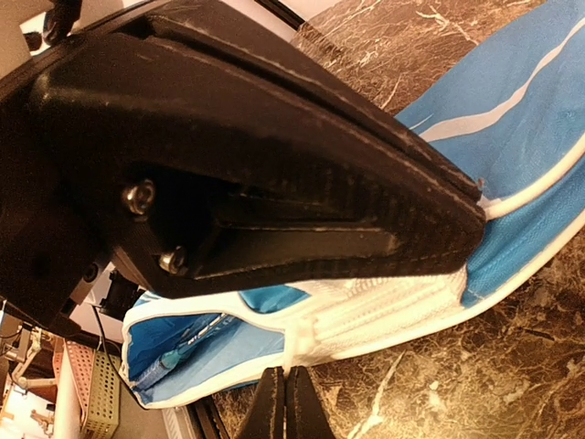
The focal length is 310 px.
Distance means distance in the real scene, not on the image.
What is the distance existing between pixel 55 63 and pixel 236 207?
0.180 feet

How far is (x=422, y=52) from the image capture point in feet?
0.902

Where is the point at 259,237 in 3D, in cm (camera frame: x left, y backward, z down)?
(0.6, -7.6, 0.4)

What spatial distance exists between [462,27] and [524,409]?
1.053ft

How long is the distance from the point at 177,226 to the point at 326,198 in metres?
0.037

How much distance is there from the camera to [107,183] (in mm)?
45

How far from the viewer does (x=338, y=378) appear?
20.3cm

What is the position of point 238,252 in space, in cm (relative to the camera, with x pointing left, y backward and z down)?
(1.1, -7.5, 0.8)

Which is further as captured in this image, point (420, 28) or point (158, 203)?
point (420, 28)

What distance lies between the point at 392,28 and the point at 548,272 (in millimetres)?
357

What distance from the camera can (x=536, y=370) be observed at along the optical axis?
0.345 ft

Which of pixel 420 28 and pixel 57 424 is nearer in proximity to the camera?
pixel 420 28

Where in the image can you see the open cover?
(512, 101)

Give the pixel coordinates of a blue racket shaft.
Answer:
(169, 359)

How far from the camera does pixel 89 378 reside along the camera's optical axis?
60.4cm

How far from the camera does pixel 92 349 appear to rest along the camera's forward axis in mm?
678

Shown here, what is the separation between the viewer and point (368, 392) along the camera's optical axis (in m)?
0.178

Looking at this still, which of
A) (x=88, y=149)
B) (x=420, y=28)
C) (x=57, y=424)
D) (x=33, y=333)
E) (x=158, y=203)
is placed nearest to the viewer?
(x=88, y=149)

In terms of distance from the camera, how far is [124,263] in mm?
68
